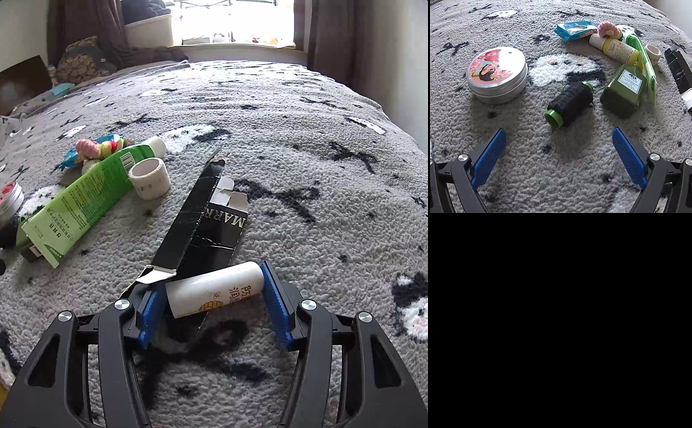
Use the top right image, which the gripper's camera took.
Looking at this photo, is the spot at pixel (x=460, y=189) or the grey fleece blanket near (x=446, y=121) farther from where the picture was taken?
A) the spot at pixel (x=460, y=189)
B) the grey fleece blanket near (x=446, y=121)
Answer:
B) the grey fleece blanket near (x=446, y=121)
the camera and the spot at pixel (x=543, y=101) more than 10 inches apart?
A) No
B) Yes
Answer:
A) No
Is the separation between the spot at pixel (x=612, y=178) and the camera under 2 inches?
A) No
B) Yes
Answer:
A) No
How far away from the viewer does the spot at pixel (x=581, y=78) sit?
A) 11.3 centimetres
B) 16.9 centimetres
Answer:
B) 16.9 centimetres
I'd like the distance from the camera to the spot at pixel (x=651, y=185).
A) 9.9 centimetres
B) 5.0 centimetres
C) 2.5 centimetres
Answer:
B) 5.0 centimetres
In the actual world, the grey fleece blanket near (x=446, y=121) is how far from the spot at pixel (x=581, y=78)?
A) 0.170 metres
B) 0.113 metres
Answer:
A) 0.170 metres
